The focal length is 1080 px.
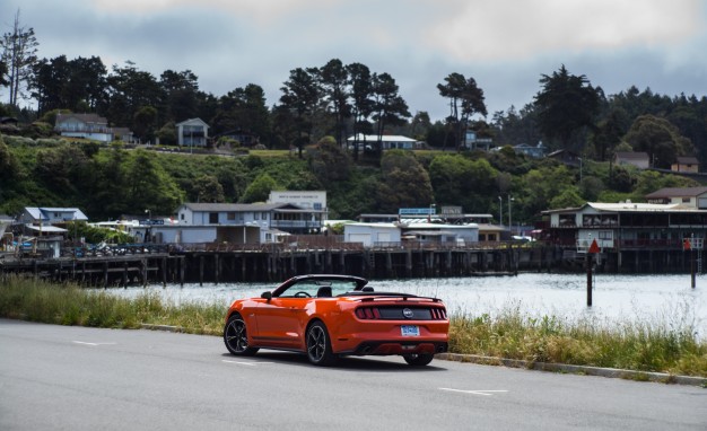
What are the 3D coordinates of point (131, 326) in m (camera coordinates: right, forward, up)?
(-5.61, 27.31, -2.81)

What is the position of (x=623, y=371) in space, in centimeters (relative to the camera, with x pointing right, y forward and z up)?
(433, 1733, -251)

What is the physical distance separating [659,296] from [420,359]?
57933mm

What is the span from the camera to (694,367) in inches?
659

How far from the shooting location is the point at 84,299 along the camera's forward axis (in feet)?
101

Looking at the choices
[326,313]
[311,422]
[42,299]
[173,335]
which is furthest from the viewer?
[42,299]

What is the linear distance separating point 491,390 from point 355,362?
14.4 feet

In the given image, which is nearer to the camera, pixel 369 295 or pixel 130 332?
pixel 369 295

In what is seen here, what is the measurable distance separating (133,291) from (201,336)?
5309 centimetres

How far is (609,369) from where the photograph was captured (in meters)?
17.6

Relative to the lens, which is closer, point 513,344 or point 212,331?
point 513,344

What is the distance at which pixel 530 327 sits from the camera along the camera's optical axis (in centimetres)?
2108

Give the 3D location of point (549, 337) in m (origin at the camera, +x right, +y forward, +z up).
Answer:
(3.47, 19.12, -2.17)

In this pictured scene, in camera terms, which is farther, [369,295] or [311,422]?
[369,295]

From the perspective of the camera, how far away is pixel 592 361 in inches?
717

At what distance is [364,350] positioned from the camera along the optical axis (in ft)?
57.7

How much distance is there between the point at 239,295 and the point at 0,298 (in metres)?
39.4

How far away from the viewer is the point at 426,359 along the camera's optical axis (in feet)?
61.8

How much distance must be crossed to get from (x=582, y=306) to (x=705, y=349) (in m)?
43.8

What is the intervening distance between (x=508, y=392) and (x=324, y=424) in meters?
4.16

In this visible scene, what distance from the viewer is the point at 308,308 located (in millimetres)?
18484

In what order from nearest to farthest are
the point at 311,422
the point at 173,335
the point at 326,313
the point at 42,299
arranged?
the point at 311,422 < the point at 326,313 < the point at 173,335 < the point at 42,299

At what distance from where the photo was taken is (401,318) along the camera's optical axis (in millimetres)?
18047
